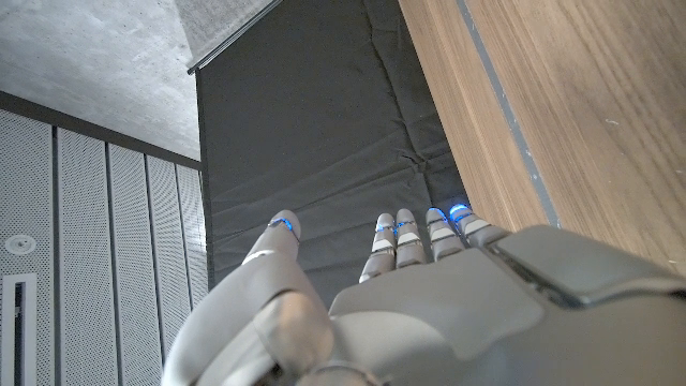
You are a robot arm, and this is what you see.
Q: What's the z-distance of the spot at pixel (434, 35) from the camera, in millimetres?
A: 413 mm
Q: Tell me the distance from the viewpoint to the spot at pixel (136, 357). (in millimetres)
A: 1111 mm
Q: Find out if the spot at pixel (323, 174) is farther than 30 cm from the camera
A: yes
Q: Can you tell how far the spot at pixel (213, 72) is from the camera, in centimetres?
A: 101.4 cm
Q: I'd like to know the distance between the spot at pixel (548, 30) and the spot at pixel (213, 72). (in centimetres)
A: 116.9 cm
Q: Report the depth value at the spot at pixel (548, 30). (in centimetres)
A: 17.4 cm
